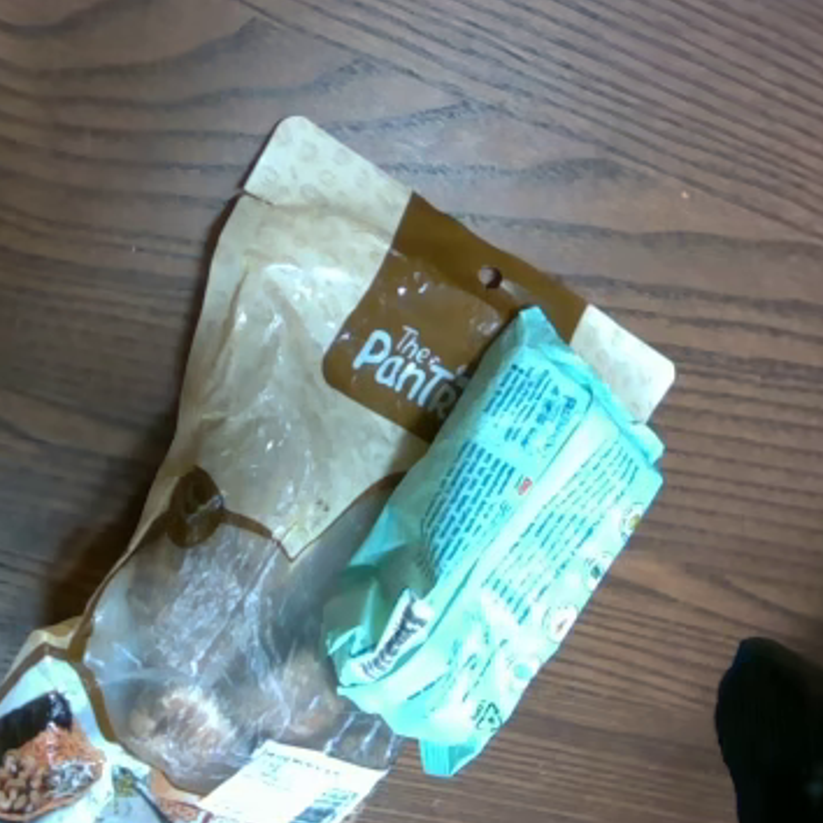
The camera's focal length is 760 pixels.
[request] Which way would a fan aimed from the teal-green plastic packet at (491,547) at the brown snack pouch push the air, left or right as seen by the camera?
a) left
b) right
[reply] a)
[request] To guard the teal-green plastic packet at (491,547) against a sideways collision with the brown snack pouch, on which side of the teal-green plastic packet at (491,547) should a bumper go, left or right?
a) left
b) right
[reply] a)
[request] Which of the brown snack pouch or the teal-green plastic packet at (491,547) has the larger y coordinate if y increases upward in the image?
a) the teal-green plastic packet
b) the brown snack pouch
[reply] b)
